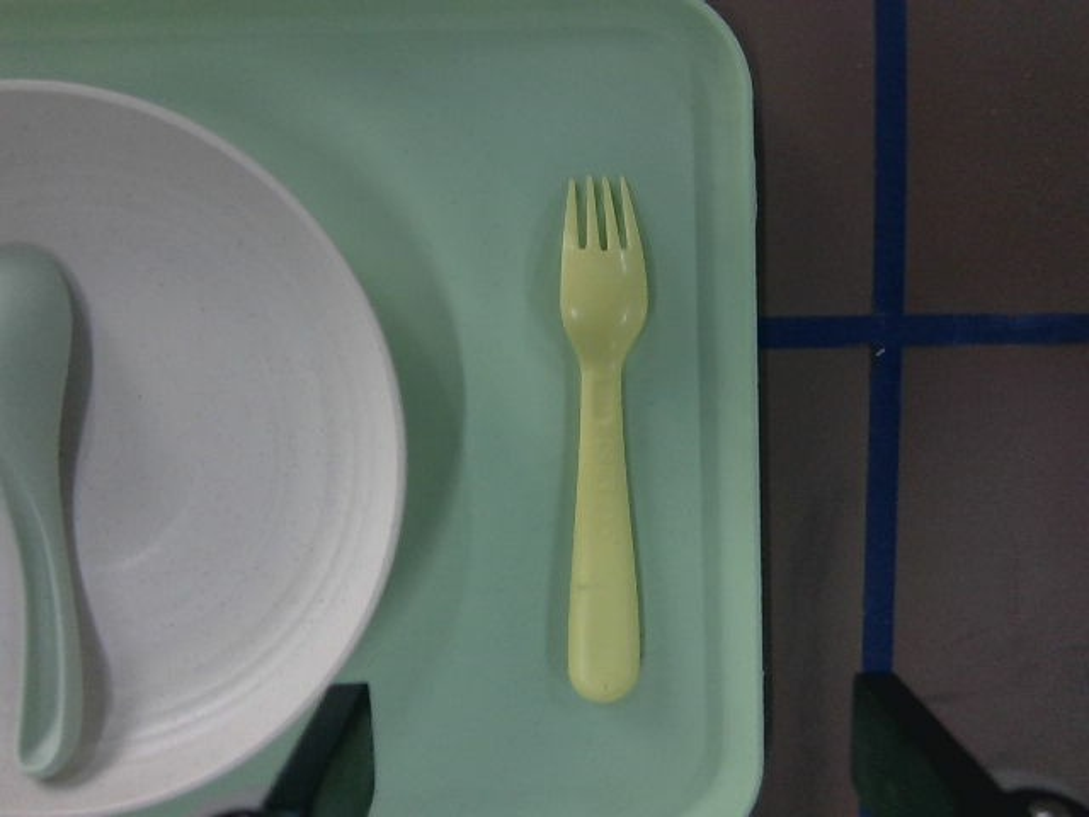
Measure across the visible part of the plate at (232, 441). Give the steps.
Real size ≈ 17.5 cm
Edges: (202, 130), (202, 782)
Size in the image = 782 - 130 = 652 px
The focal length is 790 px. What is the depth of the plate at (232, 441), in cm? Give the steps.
Depth = focal length × real size / size in the image = 790 × 17.5 / 652 = 21.2 cm
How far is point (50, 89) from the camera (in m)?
0.19
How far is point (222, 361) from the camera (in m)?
0.23
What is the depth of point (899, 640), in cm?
24.5
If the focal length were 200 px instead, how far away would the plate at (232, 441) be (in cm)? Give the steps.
Depth = focal length × real size / size in the image = 200 × 17.5 / 652 = 5.4 cm
